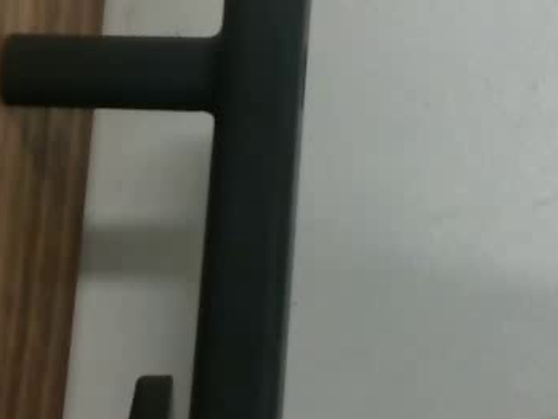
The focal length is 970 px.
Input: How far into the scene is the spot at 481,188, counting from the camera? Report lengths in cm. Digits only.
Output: 24.3
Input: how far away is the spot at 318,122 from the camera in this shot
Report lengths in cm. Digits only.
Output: 25.4
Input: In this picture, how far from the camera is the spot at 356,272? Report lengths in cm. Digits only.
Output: 24.5
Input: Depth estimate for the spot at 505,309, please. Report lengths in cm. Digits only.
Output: 23.7
